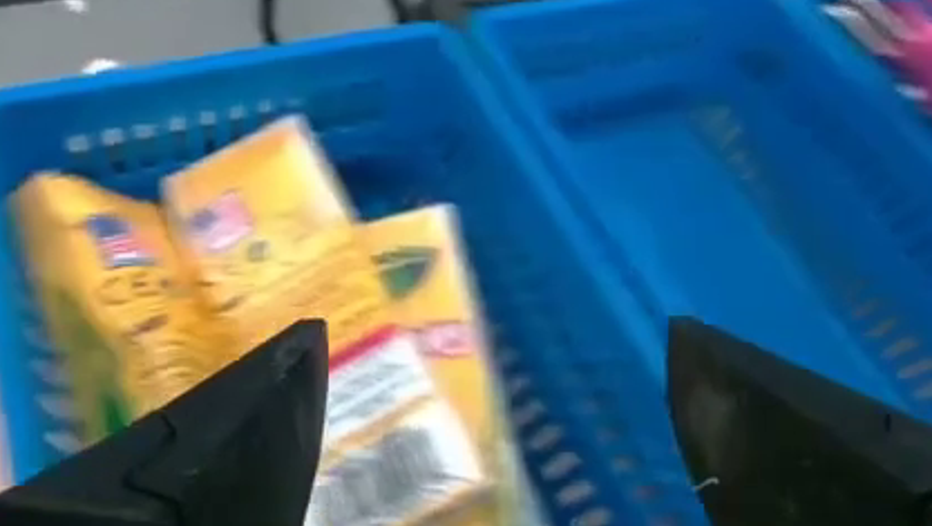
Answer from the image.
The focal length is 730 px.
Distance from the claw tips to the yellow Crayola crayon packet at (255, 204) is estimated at 0.08 metres.
